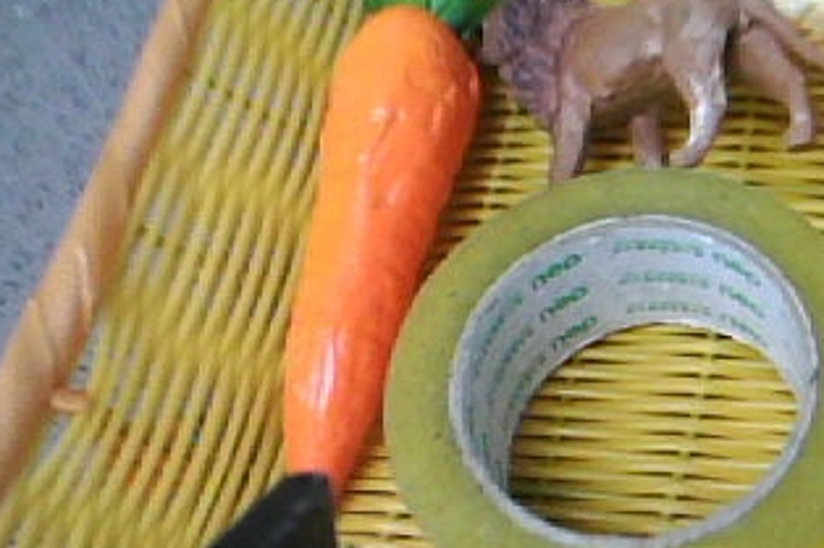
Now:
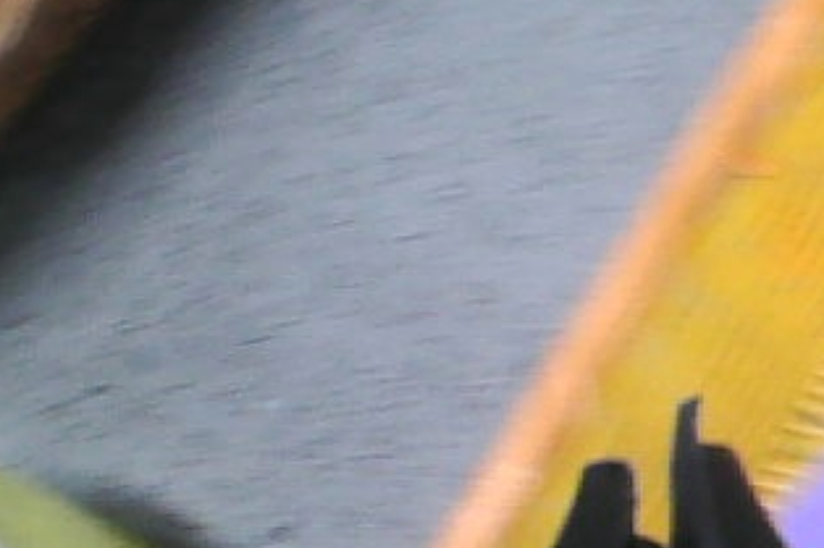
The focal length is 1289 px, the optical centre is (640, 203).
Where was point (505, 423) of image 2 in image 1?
out of view
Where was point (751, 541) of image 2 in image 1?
on the gripper
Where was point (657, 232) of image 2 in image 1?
out of view
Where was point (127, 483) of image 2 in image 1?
out of view
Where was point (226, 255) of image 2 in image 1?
out of view
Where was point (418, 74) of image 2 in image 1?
out of view
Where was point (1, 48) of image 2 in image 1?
out of view
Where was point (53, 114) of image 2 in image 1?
out of view
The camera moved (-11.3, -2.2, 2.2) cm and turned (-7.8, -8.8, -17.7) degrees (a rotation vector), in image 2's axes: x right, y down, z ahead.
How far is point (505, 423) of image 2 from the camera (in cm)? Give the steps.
Same point in image 1: out of view, so can't triangulate
Depth ≈ 32.8 cm
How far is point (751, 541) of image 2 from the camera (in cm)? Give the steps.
Same point in image 1: it moves with the camera, so can't triangulate
Depth ≈ 9.5 cm
